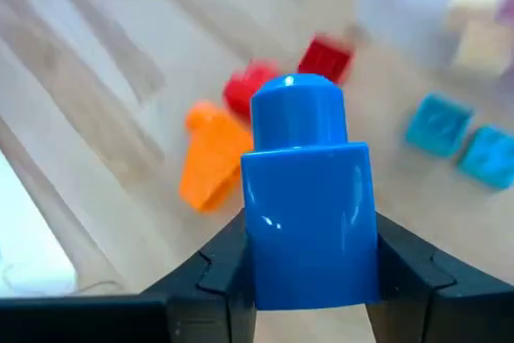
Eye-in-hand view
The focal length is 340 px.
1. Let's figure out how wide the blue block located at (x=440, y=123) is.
I'd put it at 3.2cm.
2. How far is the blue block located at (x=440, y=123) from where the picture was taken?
I'd say 22.4cm.
